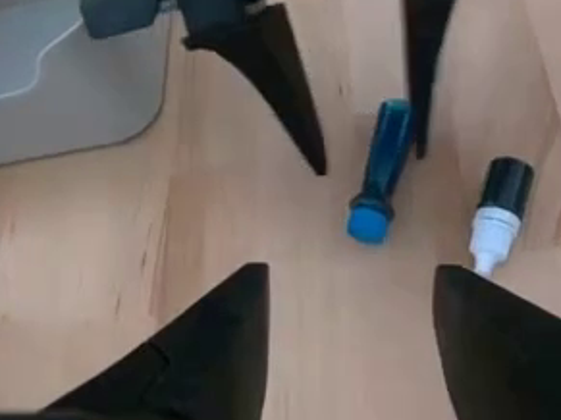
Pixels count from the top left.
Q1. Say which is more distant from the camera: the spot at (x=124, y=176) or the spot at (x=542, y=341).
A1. The farther one is the spot at (x=124, y=176).

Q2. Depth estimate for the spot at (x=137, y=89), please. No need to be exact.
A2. Somewhere near 31 centimetres.

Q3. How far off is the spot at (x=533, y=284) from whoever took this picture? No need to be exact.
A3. About 24 centimetres from the camera.

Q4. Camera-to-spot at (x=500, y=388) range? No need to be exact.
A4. 8 centimetres.

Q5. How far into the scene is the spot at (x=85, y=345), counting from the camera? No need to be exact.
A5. Roughly 28 centimetres.

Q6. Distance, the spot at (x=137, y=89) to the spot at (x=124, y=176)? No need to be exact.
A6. Somewhere around 4 centimetres.

